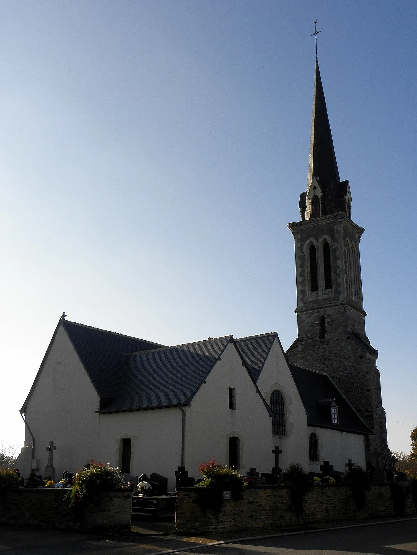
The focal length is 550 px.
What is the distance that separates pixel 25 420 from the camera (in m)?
27.5

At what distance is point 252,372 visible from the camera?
27578 millimetres

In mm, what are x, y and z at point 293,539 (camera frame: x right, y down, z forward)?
(2294, 7075, 14859)

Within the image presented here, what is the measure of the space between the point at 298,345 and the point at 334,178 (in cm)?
1419

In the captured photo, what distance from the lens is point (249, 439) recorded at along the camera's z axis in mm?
25312

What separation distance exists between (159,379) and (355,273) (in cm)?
2380

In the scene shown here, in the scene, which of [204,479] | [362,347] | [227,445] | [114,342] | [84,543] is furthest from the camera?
[362,347]

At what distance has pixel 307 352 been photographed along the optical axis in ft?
136

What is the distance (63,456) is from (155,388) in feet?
17.6

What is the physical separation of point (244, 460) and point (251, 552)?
12396mm

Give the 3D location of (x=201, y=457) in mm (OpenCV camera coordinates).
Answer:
(-309, 7479, 22781)

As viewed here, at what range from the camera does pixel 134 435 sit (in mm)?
23531

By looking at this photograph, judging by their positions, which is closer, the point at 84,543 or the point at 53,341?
the point at 84,543

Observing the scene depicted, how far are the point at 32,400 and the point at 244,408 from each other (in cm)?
1068

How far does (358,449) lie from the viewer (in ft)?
118

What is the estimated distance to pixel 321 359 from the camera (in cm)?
4059

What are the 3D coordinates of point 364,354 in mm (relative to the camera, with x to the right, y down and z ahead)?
(10922, 5422, 38656)

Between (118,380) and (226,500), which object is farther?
(118,380)

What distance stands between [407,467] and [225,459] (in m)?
58.7

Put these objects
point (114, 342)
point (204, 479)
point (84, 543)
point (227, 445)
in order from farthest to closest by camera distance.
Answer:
point (114, 342) → point (227, 445) → point (204, 479) → point (84, 543)

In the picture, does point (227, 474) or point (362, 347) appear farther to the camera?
point (362, 347)

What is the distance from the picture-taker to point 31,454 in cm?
2612

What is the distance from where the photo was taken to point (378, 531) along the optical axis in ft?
56.7
